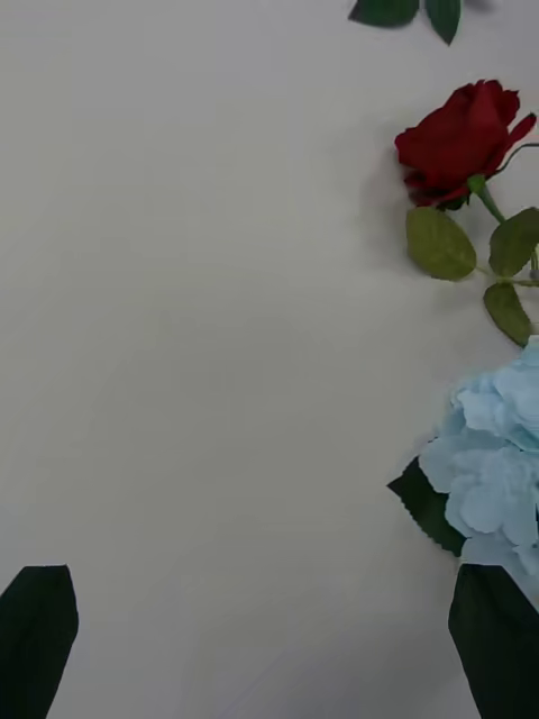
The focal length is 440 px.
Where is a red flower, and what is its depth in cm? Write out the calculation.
Location: (463, 142)
Edges: (438, 108), (490, 175)
Apparent span = √((490 − 438)² + (175 − 108)²) = 85 px
True span ≈ 6.1 cm
Depth = focal length × true span ÷ apparent span = 440 × 6.1 ÷ 85 = 31.6 cm
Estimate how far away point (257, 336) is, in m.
0.29
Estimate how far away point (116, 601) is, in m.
0.23
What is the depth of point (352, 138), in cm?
34.5
